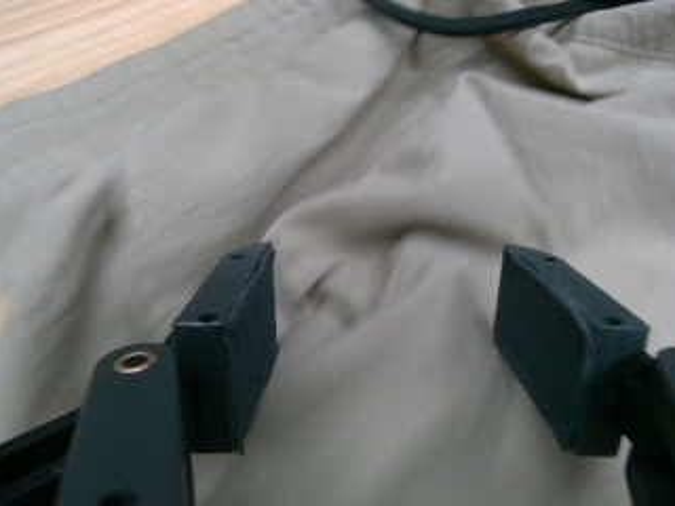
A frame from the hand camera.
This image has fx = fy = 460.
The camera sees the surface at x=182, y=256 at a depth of 12.6 cm.
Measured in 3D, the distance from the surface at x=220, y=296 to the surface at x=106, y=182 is 9.1 cm.
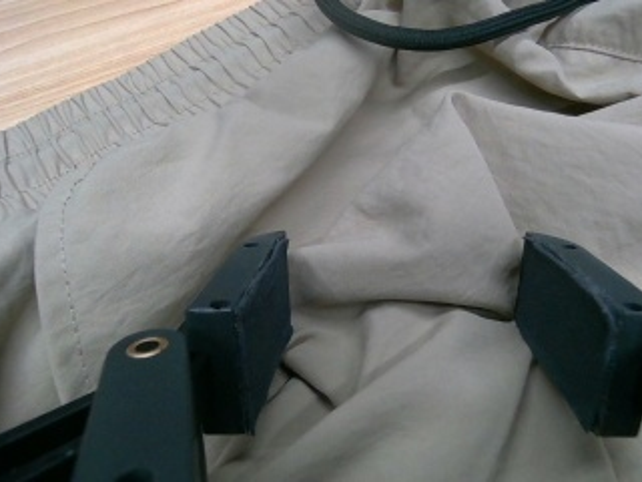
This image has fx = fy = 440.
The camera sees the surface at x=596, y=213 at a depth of 10.9 cm.
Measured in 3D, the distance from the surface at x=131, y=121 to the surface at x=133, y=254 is 6.9 cm.
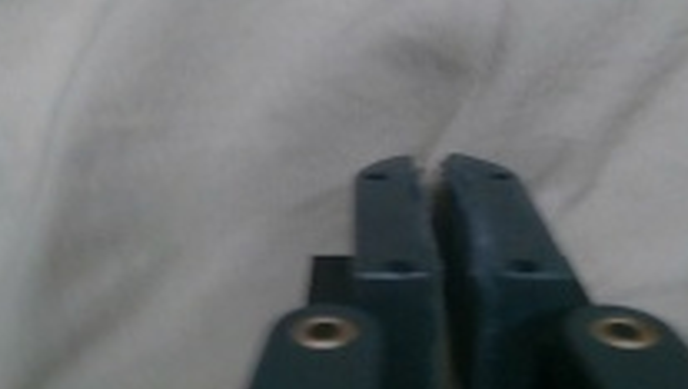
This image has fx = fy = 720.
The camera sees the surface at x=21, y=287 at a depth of 10.3 cm.
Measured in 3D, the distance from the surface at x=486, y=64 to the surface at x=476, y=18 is 0.8 cm.
